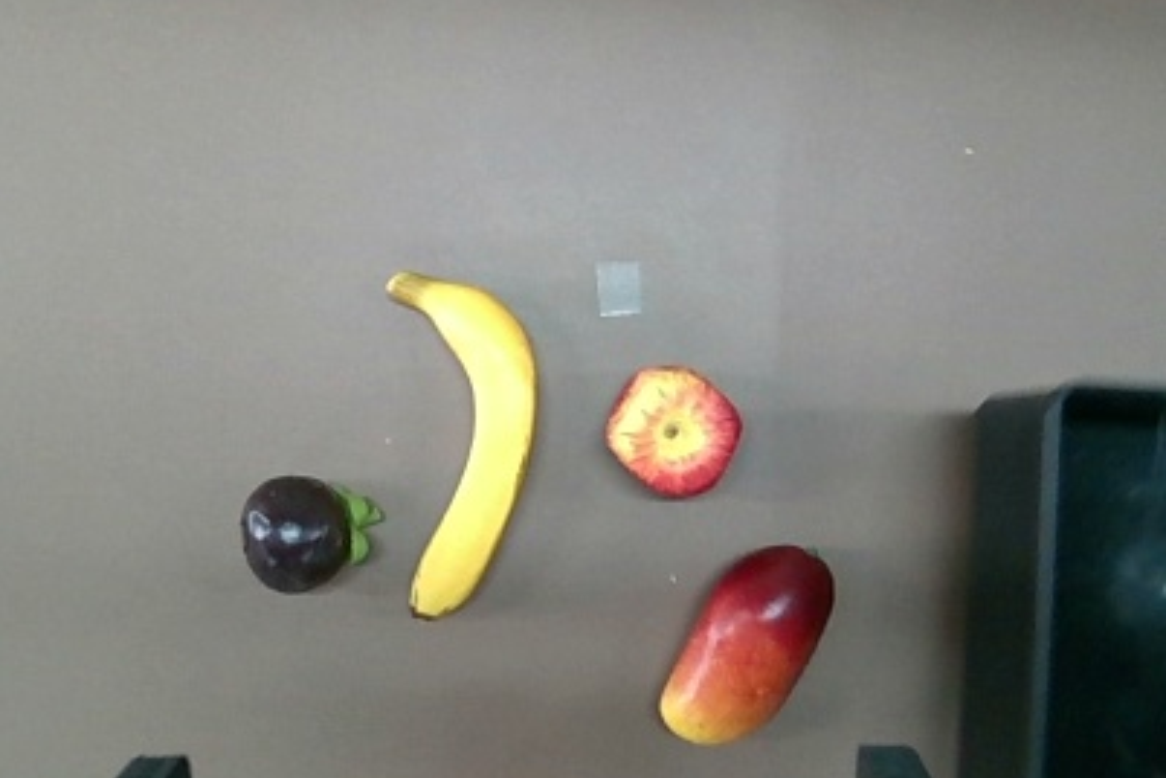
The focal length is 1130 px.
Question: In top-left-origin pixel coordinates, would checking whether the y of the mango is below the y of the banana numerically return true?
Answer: no

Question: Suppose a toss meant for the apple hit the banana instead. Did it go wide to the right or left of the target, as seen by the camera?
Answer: left

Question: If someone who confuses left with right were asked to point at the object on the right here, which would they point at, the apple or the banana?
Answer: the banana

